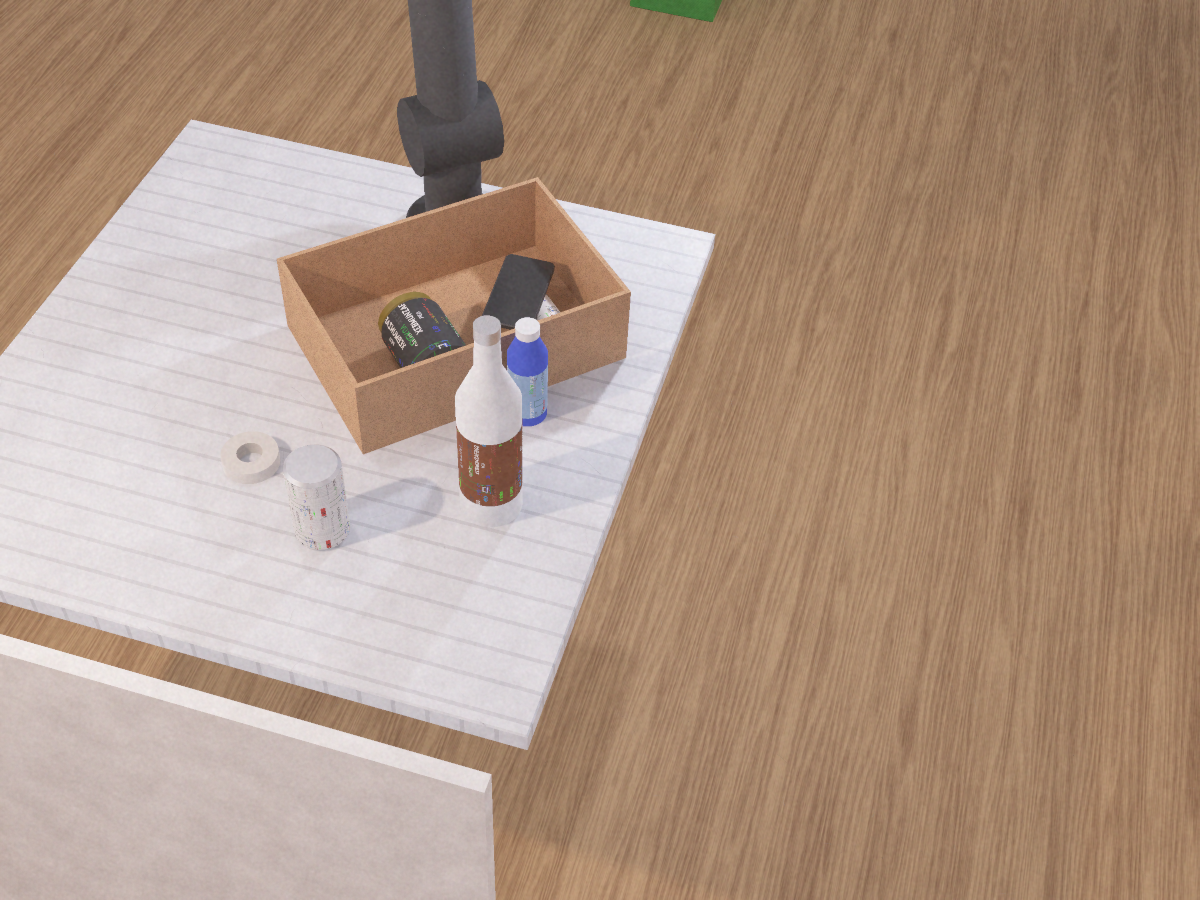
Of the phone @ x=519, y=290 and the can @ x=317, y=496, nearest the camera position is the can.
Of pixel x=753, y=805 and the bottle @ x=489, y=433, nearest the camera position is the bottle @ x=489, y=433.
Of pixel x=806, y=672 and pixel x=87, y=186, nearest the camera position is pixel x=806, y=672.
Of pixel x=445, y=173 and pixel x=32, y=187, nearest the camera position is pixel x=445, y=173.
Of pixel x=469, y=244 and pixel x=1010, y=867, nearest the camera position is pixel x=469, y=244.
Taking depth into account, the phone @ x=519, y=290 and pixel x=87, y=186 are 1.8 metres apart.
